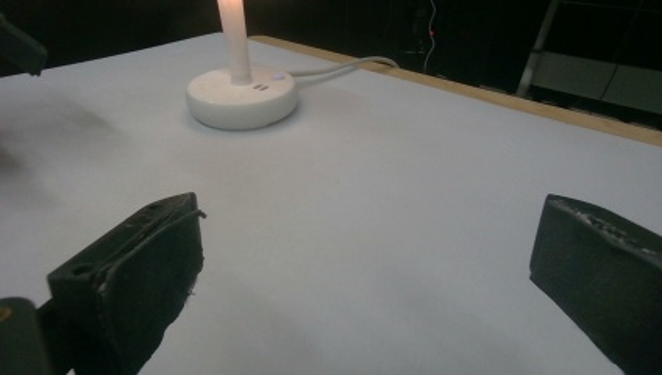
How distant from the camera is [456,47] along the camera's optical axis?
1.650 meters

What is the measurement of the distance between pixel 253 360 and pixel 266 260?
6.1 centimetres

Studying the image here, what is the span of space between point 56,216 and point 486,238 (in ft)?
0.964

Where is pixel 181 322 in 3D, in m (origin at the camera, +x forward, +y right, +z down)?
(0.172, -0.076, 0.069)

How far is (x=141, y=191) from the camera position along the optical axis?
0.258 meters

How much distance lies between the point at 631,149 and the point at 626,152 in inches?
0.45

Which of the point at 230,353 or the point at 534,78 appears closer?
the point at 230,353

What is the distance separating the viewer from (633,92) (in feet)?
4.156

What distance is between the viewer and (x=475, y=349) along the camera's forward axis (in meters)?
0.164

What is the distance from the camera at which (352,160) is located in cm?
29.8

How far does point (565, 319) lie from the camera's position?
17.8 cm

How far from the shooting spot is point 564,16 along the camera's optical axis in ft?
4.502

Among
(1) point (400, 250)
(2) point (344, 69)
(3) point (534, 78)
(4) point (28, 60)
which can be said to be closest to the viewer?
(1) point (400, 250)

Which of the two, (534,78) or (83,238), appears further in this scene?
(534,78)

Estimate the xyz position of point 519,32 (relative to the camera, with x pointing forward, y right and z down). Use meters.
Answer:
(1.447, 0.811, -0.666)

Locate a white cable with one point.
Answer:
(344, 66)

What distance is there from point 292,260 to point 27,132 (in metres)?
0.313

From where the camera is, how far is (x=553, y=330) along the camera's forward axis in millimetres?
173
